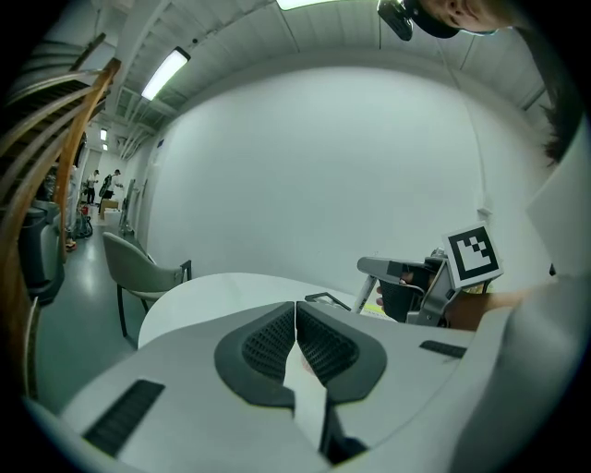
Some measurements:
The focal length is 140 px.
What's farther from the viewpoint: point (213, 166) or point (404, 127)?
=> Point (213, 166) lies farther out.
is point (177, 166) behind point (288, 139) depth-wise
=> yes
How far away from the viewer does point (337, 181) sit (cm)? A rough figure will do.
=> 63cm or so.
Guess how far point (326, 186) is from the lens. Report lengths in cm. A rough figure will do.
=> Looks like 65cm.
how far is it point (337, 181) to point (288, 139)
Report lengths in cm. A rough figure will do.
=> Roughly 40cm in a straight line.
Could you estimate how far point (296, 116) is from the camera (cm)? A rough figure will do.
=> That's 72cm.
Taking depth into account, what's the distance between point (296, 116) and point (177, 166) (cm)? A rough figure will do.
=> Just about 141cm.
